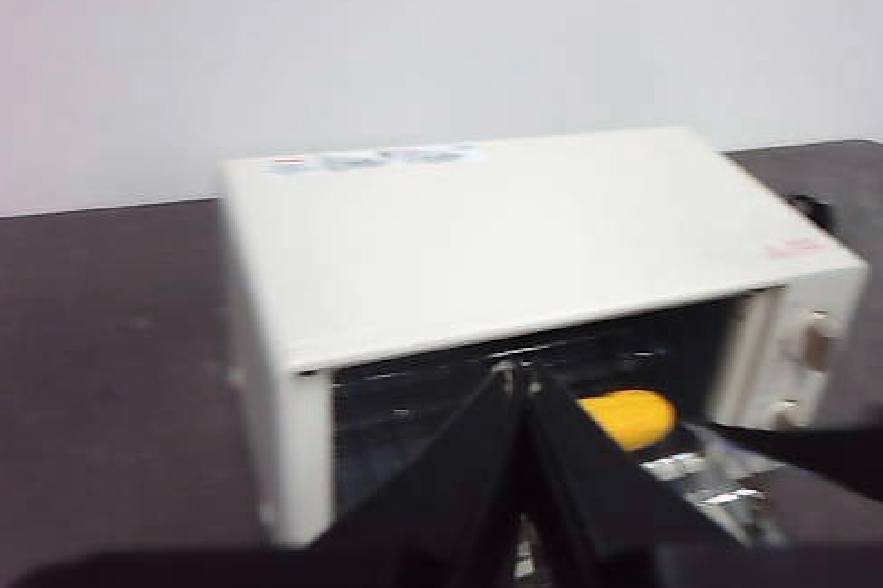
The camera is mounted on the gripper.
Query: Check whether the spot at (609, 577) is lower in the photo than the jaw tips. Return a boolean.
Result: True
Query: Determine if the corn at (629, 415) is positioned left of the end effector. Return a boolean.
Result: False
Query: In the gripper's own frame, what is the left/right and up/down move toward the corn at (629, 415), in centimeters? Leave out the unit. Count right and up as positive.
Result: 6.7, -22.8
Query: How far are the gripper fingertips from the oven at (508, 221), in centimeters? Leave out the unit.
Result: 38.5
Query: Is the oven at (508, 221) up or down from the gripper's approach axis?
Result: down
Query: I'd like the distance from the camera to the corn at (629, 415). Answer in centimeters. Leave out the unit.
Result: 52.3
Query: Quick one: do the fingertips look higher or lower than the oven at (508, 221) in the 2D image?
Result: Lower
